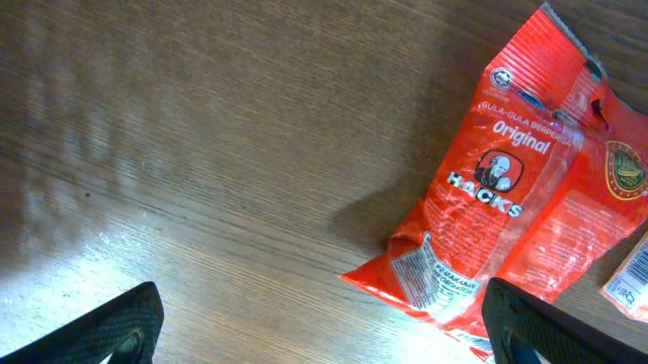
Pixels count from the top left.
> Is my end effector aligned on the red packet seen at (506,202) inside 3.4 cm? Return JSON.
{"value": false}
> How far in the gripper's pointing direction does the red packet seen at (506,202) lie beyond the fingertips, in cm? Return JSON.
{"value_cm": 5.1}
